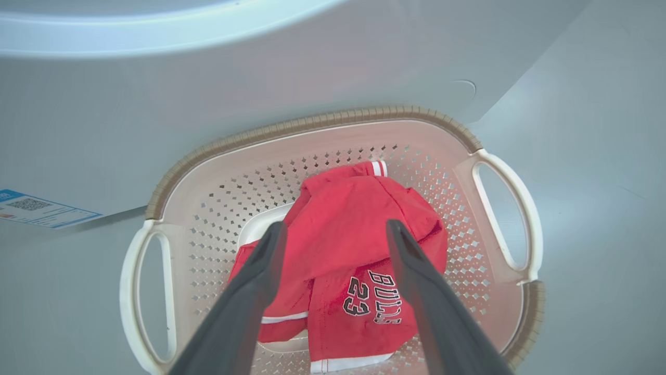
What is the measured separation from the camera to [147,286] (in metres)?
0.24

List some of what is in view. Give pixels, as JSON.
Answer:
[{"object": "small blue sticker", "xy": [36, 208]}, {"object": "basket", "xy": [333, 140]}, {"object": "clothes", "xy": [354, 224]}]

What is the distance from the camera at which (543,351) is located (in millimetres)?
335

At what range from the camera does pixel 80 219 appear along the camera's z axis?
0.614 ft
